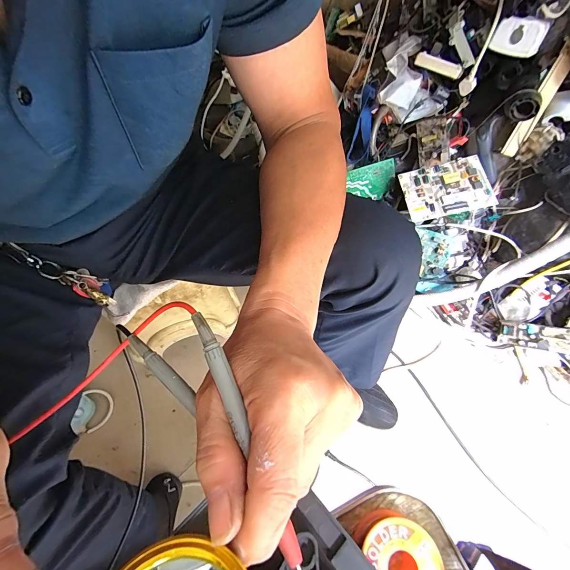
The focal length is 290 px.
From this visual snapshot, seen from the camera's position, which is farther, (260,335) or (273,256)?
(273,256)

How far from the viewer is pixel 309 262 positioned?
0.794ft

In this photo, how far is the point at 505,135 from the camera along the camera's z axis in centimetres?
74.4

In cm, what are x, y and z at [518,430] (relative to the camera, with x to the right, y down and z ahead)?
(54.2, 33.7, 68.1)

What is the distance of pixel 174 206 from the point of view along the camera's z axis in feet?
1.31

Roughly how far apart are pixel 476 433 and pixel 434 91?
853mm

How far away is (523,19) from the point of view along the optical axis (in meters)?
0.57

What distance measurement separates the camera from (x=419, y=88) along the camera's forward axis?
2.478 feet

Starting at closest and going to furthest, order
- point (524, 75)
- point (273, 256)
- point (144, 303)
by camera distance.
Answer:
1. point (273, 256)
2. point (144, 303)
3. point (524, 75)

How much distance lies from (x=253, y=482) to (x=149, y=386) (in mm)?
687

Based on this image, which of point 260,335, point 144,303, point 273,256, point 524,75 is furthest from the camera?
point 524,75

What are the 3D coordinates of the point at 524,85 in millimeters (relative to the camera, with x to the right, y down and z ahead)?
(525, -438, 644)

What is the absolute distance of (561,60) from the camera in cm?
64.0

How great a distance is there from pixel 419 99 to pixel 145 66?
79.0cm

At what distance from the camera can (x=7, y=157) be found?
225 millimetres

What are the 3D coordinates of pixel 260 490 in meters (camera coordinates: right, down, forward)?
(-0.010, 0.086, 0.123)

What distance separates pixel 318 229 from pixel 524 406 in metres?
0.79

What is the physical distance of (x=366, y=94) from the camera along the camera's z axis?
727 millimetres

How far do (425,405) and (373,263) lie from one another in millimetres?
592

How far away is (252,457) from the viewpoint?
0.428 feet

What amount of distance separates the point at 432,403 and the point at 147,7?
2.694 feet

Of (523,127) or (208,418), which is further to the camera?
(523,127)

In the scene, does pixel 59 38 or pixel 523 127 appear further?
pixel 523 127
